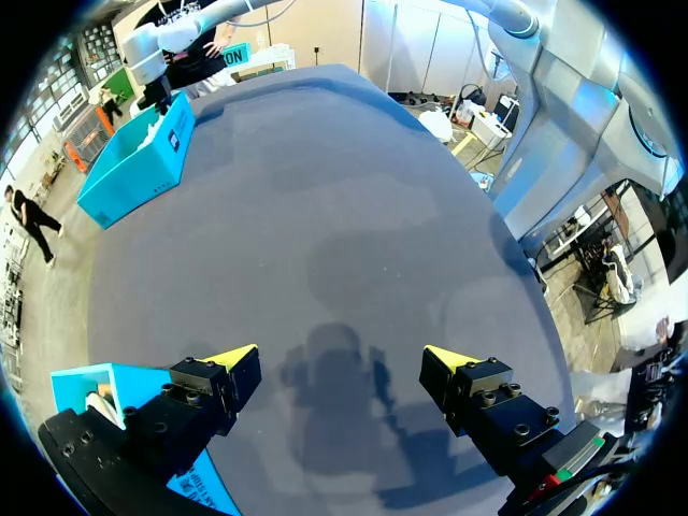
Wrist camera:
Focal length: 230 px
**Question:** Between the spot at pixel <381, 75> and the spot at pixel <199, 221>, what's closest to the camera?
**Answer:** Between the spot at pixel <199, 221> and the spot at pixel <381, 75>, the nearer to the camera turns out to be the spot at pixel <199, 221>.

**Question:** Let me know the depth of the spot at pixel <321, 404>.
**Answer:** The spot at pixel <321, 404> sits 24.9 centimetres from the camera.

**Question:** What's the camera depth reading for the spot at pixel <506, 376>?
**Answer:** The depth at the spot at pixel <506, 376> is 6.2 centimetres.

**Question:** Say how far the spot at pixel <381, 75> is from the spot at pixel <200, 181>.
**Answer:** The estimated distance from the spot at pixel <200, 181> to the spot at pixel <381, 75> is 220.9 centimetres.

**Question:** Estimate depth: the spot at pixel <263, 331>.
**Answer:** Along the camera's viewing axis, the spot at pixel <263, 331> is 28.7 centimetres out.

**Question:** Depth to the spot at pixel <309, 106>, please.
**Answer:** The camera is separated from the spot at pixel <309, 106> by 53.9 centimetres.

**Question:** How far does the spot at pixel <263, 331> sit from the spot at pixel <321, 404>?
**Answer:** A straight line from the spot at pixel <321, 404> to the spot at pixel <263, 331> would be 12.5 centimetres long.

